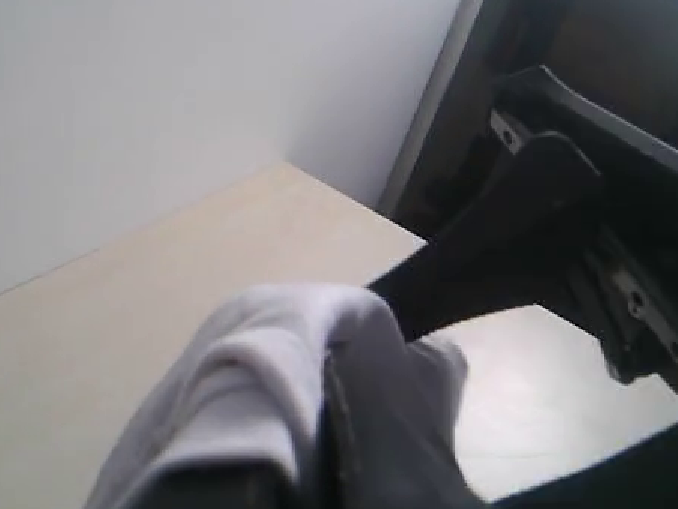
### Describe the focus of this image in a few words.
Soft and somewhat blurry

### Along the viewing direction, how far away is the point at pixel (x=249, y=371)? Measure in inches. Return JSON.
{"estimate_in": 4}

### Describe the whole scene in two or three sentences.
A bunched, pale grey-white fabric rises in the foreground, touching a black gripper finger that reaches in from the right. Behind it is a light beige surface that meets a plain whitish wall. A dark area fills the upper right corner, next to a pale vertical edge.

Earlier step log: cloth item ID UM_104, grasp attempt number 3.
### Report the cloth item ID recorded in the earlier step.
UM_104

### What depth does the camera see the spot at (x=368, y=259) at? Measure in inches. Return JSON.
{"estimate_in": 38}

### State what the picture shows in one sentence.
A dark gripper is at a piece of pale, greyish-white fabric above a light-coloured surface.

